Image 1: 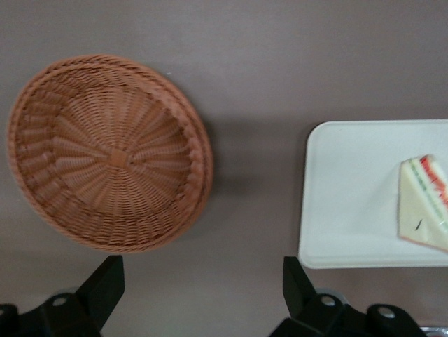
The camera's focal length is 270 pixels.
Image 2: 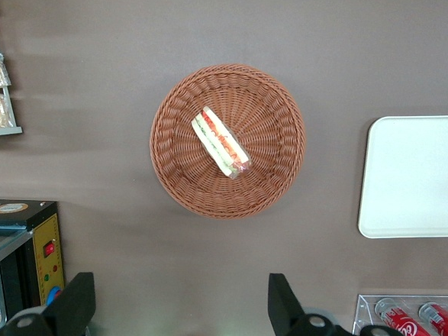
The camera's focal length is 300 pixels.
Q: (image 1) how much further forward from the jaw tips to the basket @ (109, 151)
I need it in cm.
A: The axial distance from the jaws to the basket @ (109, 151) is 27.3 cm.
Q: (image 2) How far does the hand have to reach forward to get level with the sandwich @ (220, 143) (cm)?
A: The forward distance from the fingertips along the tool axis to the sandwich @ (220, 143) is 37.0 cm.
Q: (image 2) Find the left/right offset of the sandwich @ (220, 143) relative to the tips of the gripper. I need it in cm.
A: Measured sideways from the fingers, the position of the sandwich @ (220, 143) is 3.9 cm right.
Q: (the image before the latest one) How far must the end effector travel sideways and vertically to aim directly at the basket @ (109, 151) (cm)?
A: Depth aside, aligning with the basket @ (109, 151) needs a move of 17.0 cm left and 4.1 cm up.
